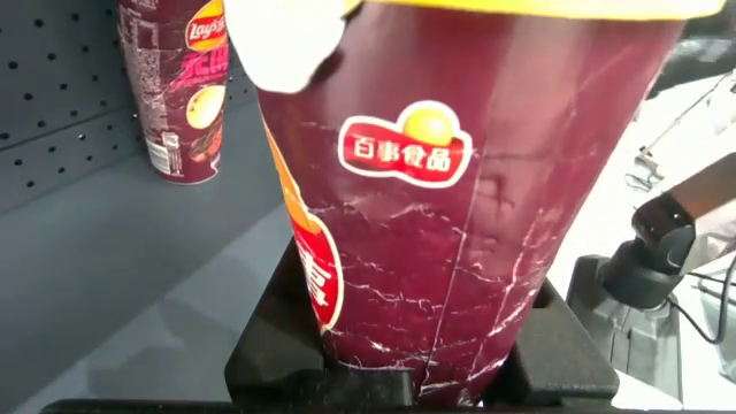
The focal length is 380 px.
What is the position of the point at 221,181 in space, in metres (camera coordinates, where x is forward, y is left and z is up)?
(0.396, 0.155, 0.031)

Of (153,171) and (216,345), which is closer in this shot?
(216,345)

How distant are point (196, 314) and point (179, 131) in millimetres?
154

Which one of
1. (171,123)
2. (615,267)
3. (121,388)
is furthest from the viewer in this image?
(615,267)

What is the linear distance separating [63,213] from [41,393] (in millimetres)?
154

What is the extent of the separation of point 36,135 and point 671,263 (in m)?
0.635

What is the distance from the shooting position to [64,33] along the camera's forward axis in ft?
0.914

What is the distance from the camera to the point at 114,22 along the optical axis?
30.3 cm

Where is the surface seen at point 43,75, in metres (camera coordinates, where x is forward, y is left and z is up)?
(0.281, 0.245, 0.101)

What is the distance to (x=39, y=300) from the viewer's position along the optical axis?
0.272 metres

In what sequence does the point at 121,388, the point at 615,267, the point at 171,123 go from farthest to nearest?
the point at 615,267 → the point at 171,123 → the point at 121,388

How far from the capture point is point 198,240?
340mm

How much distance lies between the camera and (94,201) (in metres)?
0.338

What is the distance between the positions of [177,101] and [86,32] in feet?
0.273

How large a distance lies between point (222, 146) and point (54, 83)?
162mm

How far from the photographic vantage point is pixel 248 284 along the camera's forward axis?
12.77 inches

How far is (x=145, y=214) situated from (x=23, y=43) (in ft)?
0.492

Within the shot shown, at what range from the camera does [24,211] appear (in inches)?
12.42

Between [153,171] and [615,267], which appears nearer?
[153,171]

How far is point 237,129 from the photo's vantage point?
1.493 feet

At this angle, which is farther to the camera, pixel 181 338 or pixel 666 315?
pixel 666 315

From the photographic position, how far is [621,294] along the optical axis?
1.611ft

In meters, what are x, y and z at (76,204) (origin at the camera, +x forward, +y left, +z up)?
(0.332, 0.260, 0.006)
